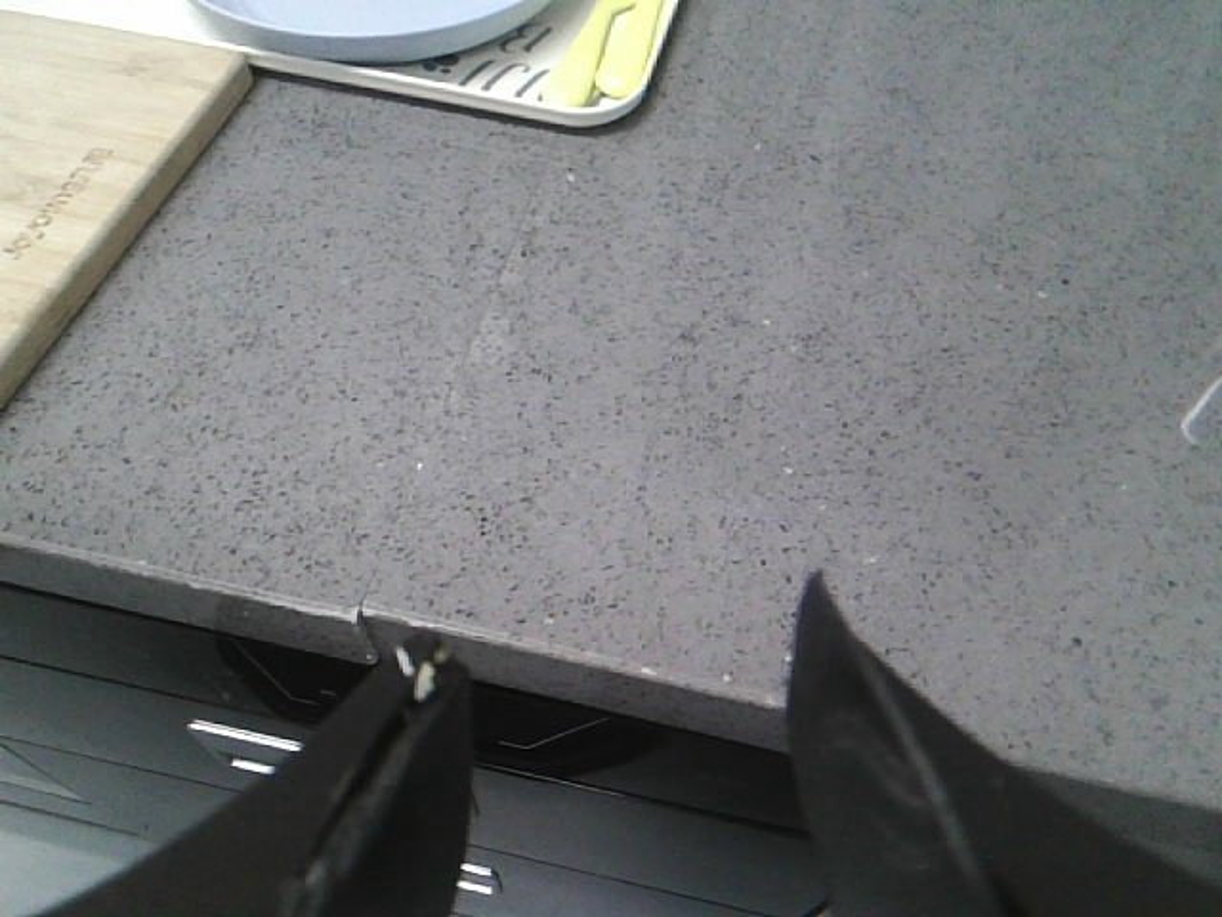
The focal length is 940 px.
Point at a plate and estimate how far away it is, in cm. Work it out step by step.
Pixel: (358, 29)
Opposite edges: (218, 31), (508, 31)
Apparent span = 508 - 218 = 290 px
Actual span: about 14.2 cm
Distance = focal length * actual span / apparent span = 940 * 14.2 / 290 = 46.0 cm
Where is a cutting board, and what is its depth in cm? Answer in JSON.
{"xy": [107, 109], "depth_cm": 43.2}
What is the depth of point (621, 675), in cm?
29.7
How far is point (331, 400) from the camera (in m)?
0.355
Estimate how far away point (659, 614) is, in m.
0.307
